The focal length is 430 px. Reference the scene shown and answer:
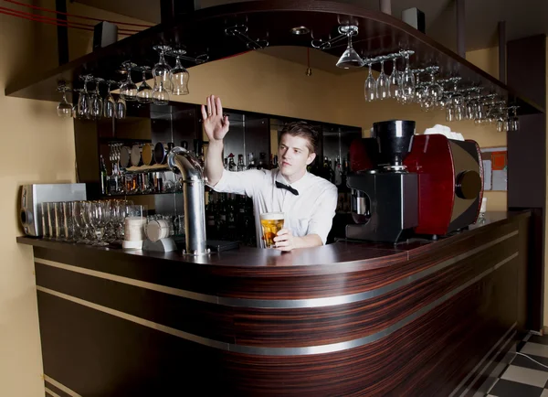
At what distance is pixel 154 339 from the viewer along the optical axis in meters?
2.09

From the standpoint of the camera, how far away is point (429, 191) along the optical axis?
2262 mm

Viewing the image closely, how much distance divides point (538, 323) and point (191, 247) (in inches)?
161

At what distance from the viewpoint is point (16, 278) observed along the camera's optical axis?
3037 mm

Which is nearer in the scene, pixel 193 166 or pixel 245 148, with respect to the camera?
pixel 193 166

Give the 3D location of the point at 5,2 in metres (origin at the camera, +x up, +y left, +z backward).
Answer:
(1.37, 1.87, -3.01)

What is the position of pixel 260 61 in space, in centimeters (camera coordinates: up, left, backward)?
(159, 15, -501)

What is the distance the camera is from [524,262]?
4219 mm

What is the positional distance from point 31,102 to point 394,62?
2558 mm

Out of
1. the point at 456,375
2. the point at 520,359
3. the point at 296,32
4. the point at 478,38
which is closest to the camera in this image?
the point at 296,32

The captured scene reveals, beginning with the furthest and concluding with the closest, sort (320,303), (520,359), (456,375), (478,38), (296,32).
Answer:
(478,38) → (520,359) → (456,375) → (296,32) → (320,303)

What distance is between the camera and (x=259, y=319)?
5.62 ft

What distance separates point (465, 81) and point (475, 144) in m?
0.80

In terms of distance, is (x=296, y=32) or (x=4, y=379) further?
(x=4, y=379)

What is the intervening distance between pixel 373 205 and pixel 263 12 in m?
1.01

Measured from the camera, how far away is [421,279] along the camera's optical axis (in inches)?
85.0

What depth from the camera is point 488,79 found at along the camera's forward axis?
10.6ft

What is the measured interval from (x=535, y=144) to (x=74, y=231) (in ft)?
14.4

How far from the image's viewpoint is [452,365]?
254 centimetres

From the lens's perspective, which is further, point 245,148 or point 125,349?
point 245,148

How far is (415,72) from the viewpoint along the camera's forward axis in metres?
2.94

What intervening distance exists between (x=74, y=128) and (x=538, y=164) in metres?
4.42

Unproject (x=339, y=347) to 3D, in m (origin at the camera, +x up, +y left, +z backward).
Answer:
(-0.60, -0.26, -1.74)
